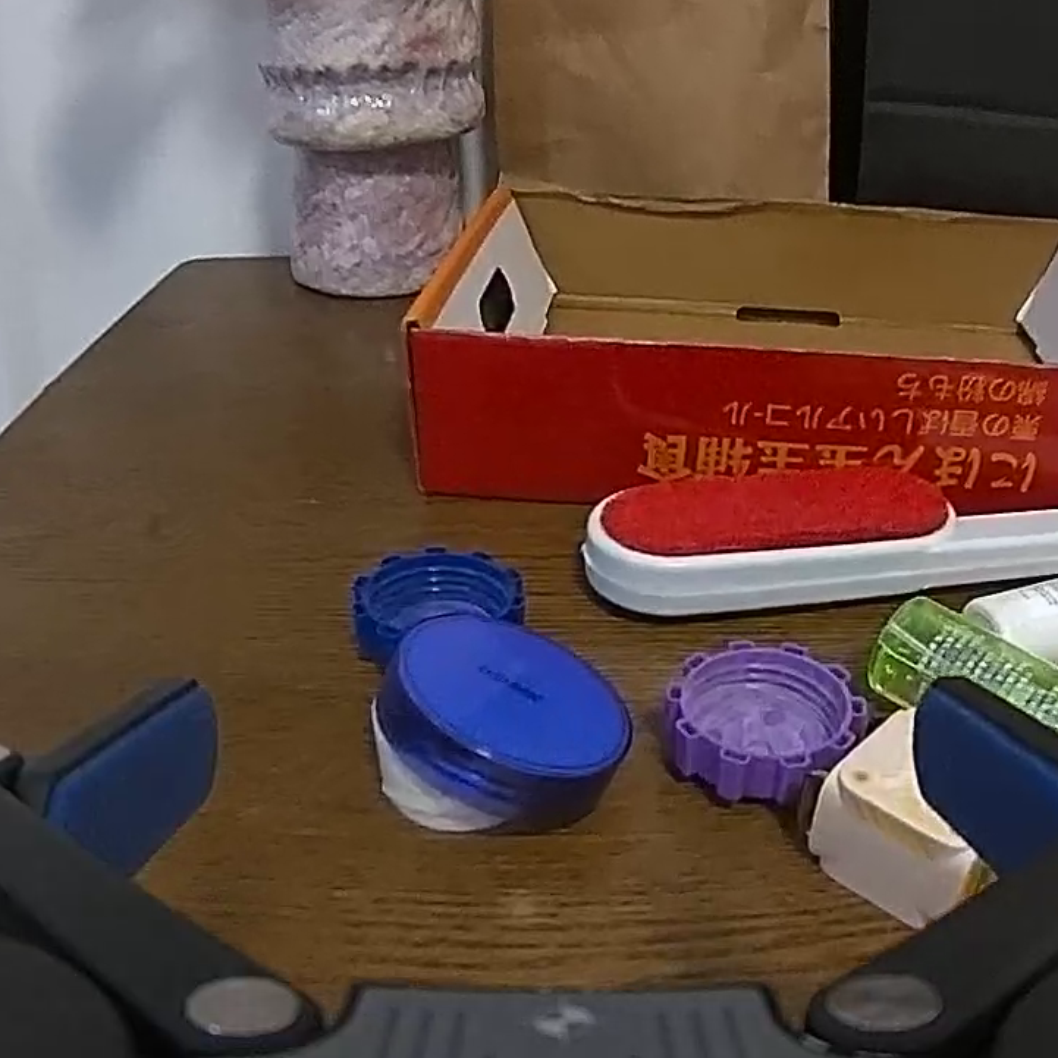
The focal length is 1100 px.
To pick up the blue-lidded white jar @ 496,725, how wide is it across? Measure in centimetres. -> Best guess: 6.8 cm.
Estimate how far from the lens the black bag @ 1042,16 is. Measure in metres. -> Somewhere near 0.562 m.
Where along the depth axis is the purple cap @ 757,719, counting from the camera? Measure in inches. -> The purple cap @ 757,719 sits about 11.2 in away.
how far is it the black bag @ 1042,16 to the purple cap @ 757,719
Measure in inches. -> Straight line: 18.6 in.
